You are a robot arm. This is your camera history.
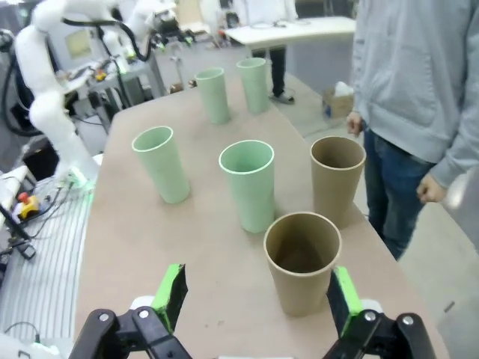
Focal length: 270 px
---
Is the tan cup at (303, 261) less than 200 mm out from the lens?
no

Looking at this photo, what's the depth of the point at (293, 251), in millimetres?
378 mm or so.

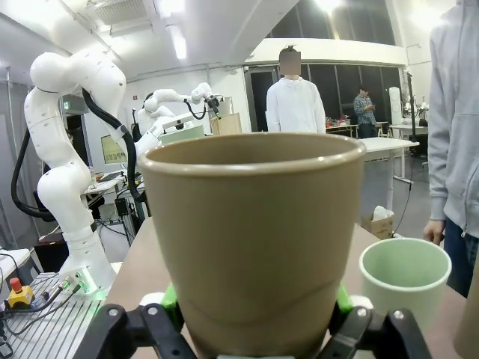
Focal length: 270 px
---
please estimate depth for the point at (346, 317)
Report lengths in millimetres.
Approximately 92 mm.

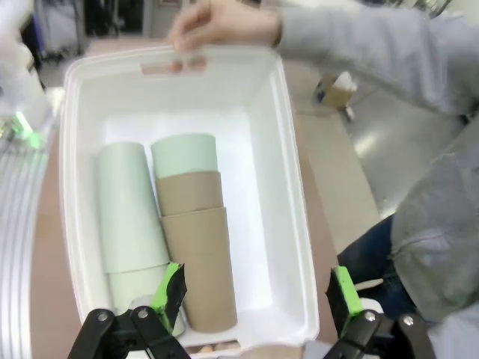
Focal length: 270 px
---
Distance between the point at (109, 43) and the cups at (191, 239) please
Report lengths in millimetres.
Straight line: 749 mm.

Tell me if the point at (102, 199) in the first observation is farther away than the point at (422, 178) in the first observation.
yes

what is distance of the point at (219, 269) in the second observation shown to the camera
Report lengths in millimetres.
Looks like 69 mm.

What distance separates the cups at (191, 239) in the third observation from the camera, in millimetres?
The camera is 260 mm from the cups at (191, 239) in the third observation.

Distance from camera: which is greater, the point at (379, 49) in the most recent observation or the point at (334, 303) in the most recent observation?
The point at (379, 49) in the most recent observation is farther.

